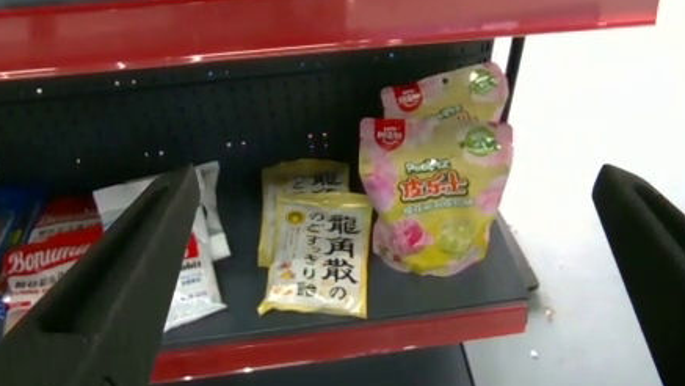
**Question:** Can you tell if point (439,382) is closer to the camera than the yellow packet at (318,239)? Reply YES or NO.
**Answer:** NO

**Question:** If I drew a straight line from point (593,262) to point (242,173), how long would it be? Reply in plain English.
**Answer:** Around 102 centimeters, point to point.

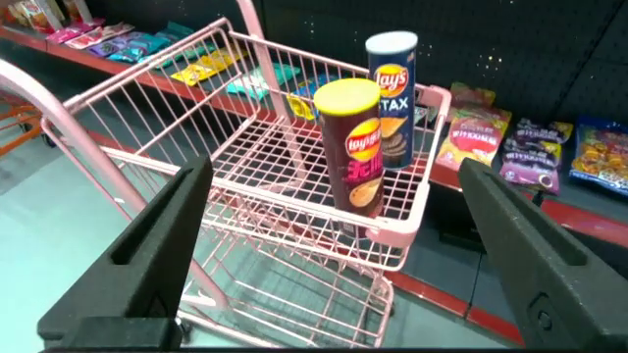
**Question:** Can you tell if the maroon can at (359,148) is closer to the camera than the blue can at (395,94)? Reply YES or NO.
**Answer:** YES

**Question:** If I drew a straight line from the cart at (382,235) to the maroon can at (359,148), how long would it be? Reply in plain English.
**Answer:** Around 9 centimeters, point to point.

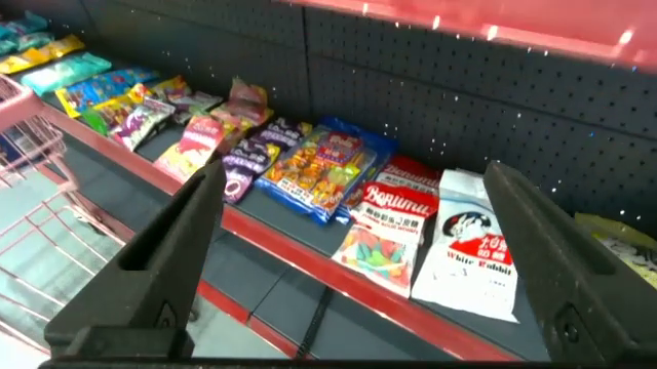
**Question:** Can you tell if the flat candy packets at (329,169) is closer to the camera than point (46,223)? Reply YES or NO.
**Answer:** YES

**Question:** If I drew a straight line from point (300,72) to the flat candy packets at (329,169), how long would it be? Reply in plain English.
**Answer:** Around 24 centimeters, point to point.

